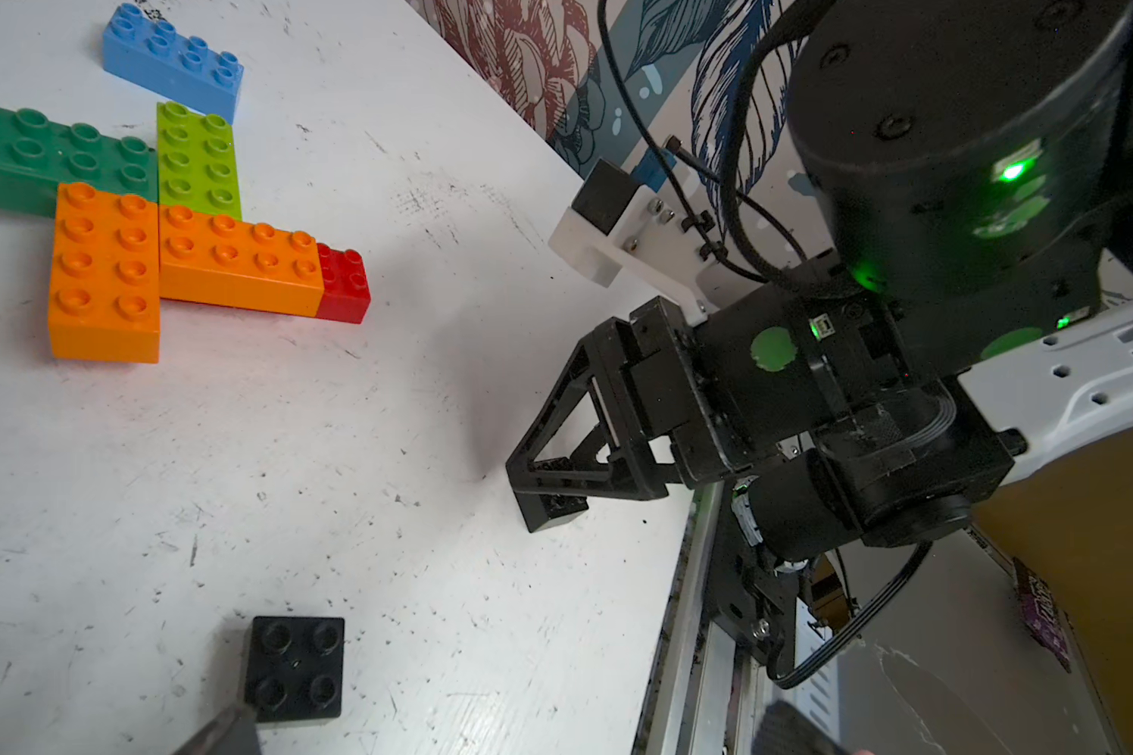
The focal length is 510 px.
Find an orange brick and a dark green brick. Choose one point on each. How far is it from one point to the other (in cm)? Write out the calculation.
Orange brick: at (107, 229), depth ≈ 19.7 cm
Dark green brick: at (5, 154), depth ≈ 19.1 cm
Offset in the image plane ≈ 4.2 cm
Depth offset = 19.7 − 19.1 = 0.6 cm
Straight-line distance = √(offset in the image plane² + depth offset²) = √(4.2² + 0.6²) = 4.2 cm
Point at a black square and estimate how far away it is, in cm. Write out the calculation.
Position in the image: (293, 652)
Edge pixels: (246, 669), (342, 670)
Apparent size = √((342 − 246)² + (670 − 669)²) = 96 px
Actual size ≈ 3.1 cm
Depth = focal length × actual size ÷ apparent size = 510 × 3.1 ÷ 96 = 16.5 cm
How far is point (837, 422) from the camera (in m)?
0.188
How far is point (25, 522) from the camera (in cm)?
17.1
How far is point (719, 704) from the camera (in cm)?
29.3
